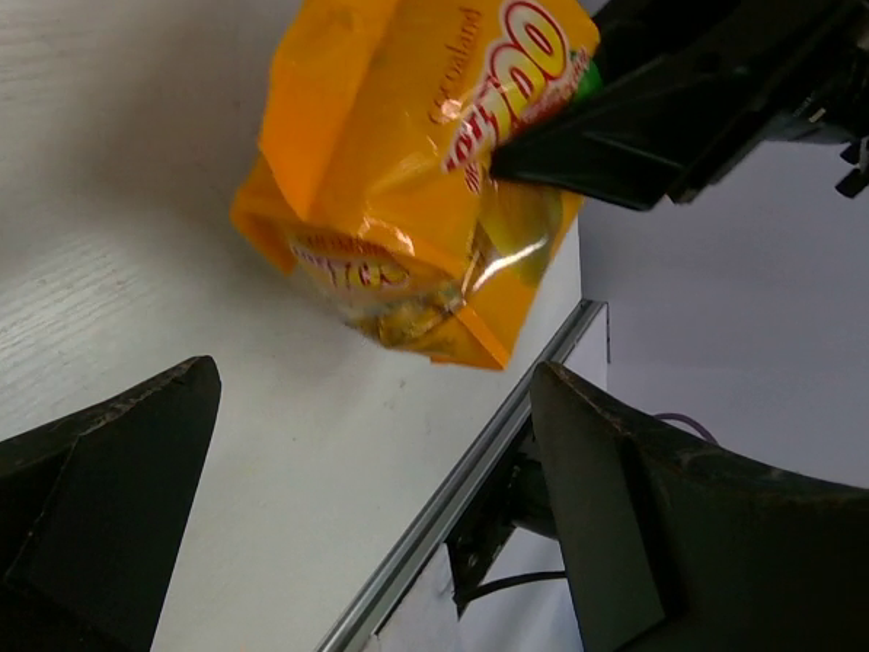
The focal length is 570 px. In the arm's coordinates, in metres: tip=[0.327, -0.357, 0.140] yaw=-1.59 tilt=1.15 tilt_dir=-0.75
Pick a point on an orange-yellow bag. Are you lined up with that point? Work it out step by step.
Orange-yellow bag: at (418, 58)
Where the gripper would land if it went straight down: (122, 329)
Offset right in the picture ≈ 0.035 m
Offset up in the picture ≈ 0.088 m
Picture right, in the arm's axes = (cos(yaw), sin(yaw)) = (cos(-1.59), sin(-1.59)) = (-0.019, -1.000)
Picture up, in the arm's axes = (-sin(yaw), cos(yaw)) = (1.000, -0.019)
Move = offset right · picture right + offset up · picture up = 0.035 · (-0.019, -1.000) + 0.088 · (1.000, -0.019) = (0.087, -0.037) m
Goal = tip + move = (0.327, -0.357) + (0.087, -0.037) = (0.414, -0.394) m
Distance to move = √(0.087² + (-0.037)²) = 0.095 m
Lined up (within 0.02 m)? 0.095 ≥ 0.02, so no
